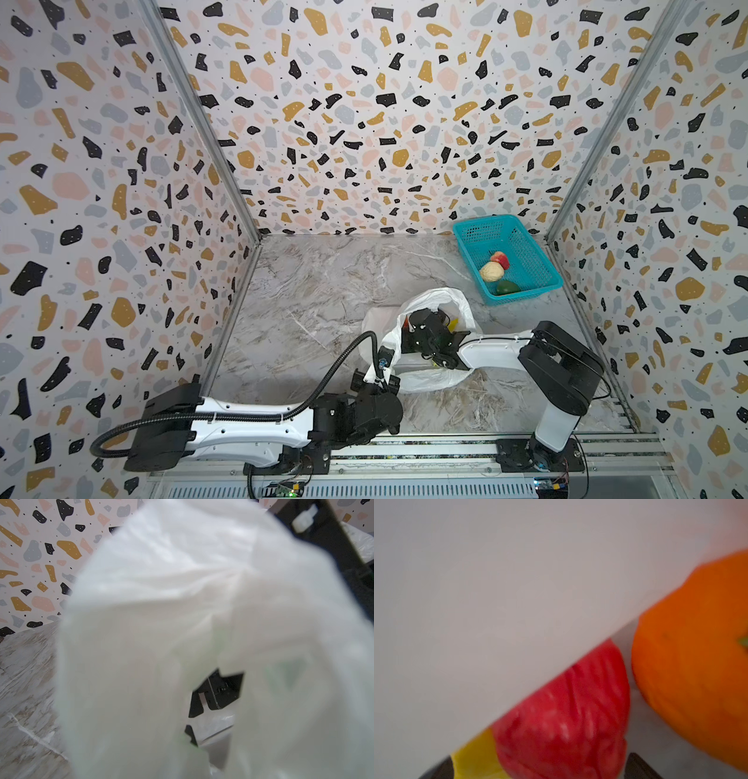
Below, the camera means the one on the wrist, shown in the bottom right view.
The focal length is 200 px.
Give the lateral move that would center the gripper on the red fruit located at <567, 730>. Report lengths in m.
right: 0.010m
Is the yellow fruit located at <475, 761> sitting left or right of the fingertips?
left
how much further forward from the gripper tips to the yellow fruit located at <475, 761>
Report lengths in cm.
1.1cm
